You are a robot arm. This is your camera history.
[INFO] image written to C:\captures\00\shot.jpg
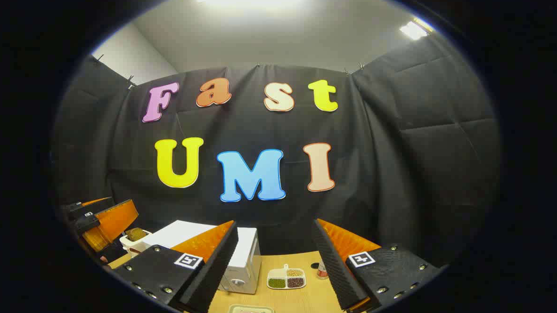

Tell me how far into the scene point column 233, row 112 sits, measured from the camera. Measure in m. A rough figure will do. 0.80 meters
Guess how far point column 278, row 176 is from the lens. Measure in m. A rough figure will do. 0.78 meters
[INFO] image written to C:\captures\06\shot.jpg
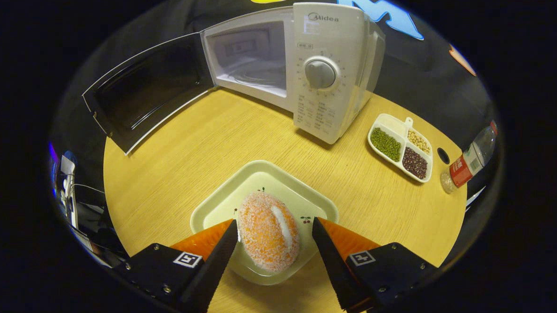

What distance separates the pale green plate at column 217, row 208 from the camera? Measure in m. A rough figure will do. 0.18 meters
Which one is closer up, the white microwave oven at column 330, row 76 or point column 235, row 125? the white microwave oven at column 330, row 76
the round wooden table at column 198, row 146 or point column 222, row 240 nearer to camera point column 222, row 240
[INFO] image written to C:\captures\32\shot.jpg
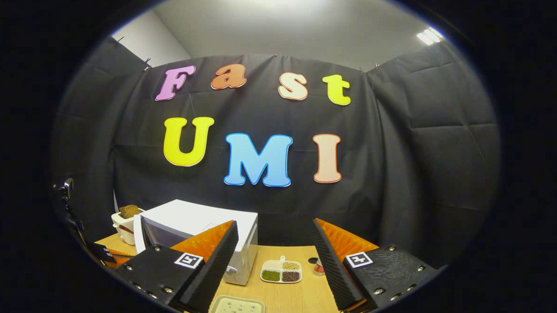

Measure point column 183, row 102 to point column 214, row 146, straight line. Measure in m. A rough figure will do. 0.40 meters
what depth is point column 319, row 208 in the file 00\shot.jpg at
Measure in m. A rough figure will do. 0.78 meters
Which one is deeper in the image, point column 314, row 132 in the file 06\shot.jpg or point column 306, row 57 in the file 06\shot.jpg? point column 314, row 132 in the file 06\shot.jpg
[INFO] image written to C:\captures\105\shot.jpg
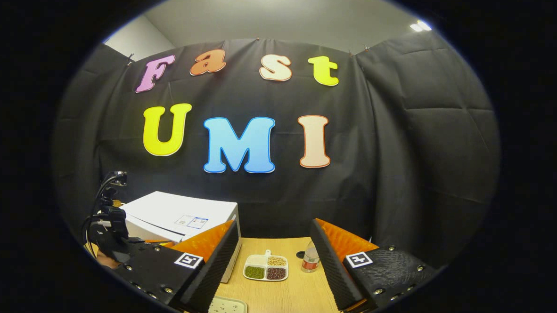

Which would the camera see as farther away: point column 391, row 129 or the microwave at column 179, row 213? point column 391, row 129
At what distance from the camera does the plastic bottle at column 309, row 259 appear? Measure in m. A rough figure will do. 0.35 meters
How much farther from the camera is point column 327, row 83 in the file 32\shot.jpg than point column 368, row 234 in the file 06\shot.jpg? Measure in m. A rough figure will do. 0.69 meters
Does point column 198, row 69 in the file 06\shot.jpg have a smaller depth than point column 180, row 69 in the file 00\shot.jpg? yes
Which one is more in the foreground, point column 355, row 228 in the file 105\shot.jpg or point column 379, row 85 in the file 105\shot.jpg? point column 379, row 85 in the file 105\shot.jpg
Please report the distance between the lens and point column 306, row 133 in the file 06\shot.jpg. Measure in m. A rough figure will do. 0.26 meters
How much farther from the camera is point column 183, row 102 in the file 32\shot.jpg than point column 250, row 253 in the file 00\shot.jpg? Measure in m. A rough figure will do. 0.35 meters
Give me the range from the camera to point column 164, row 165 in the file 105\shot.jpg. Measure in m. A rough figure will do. 0.63 meters
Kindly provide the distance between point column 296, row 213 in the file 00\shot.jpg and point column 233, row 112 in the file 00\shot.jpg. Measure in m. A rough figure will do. 0.74 meters
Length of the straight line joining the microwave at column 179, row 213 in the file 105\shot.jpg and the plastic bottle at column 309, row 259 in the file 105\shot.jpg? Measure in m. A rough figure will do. 0.44 meters
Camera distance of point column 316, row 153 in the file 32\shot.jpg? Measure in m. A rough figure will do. 0.79 meters
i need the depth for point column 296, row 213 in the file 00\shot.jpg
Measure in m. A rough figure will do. 0.77 meters
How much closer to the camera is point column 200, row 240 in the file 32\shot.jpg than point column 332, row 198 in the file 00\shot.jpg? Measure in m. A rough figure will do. 0.69 meters
